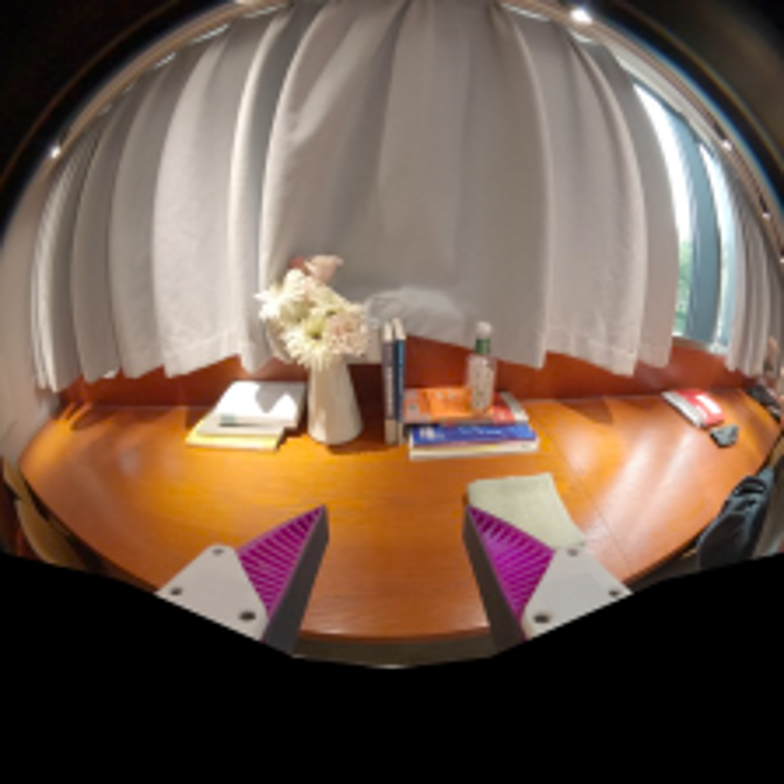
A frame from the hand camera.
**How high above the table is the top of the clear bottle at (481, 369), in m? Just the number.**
0.244

